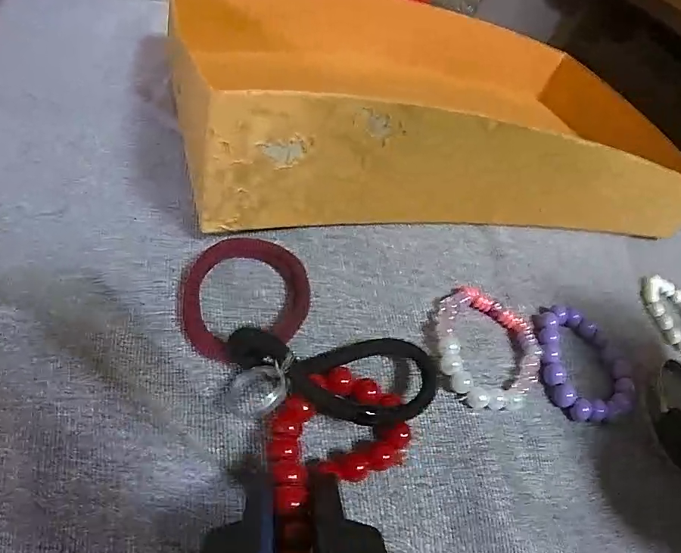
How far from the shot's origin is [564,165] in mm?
206

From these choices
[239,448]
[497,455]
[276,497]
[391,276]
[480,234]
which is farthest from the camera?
[480,234]

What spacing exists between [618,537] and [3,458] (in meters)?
0.220

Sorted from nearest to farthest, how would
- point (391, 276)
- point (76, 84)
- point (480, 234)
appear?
1. point (391, 276)
2. point (480, 234)
3. point (76, 84)

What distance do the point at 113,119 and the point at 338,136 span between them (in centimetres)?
14.3

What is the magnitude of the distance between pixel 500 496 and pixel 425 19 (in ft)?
1.047

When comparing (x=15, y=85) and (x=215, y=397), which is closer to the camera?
(x=215, y=397)

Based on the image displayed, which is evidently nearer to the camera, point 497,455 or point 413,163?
point 497,455

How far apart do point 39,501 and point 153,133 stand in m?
0.187

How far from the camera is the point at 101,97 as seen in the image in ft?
0.789

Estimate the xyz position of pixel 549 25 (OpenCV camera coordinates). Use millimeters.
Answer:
(531, -651, 961)

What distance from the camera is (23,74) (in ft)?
0.821

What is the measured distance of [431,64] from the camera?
1.116 feet

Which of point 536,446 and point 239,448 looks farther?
point 536,446

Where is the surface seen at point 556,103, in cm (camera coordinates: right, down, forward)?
(21.5, -18.0, 40.5)

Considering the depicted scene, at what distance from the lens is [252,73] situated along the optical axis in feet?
0.954

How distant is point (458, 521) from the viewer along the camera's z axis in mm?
128

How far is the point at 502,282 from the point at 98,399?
175 millimetres

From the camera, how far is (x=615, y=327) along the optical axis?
0.715ft

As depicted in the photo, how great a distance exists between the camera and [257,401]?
139 mm

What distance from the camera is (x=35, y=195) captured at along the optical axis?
176mm

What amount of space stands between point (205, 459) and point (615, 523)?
0.516 feet

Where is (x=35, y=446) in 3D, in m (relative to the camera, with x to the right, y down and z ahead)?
(-0.089, 0.047, 0.108)
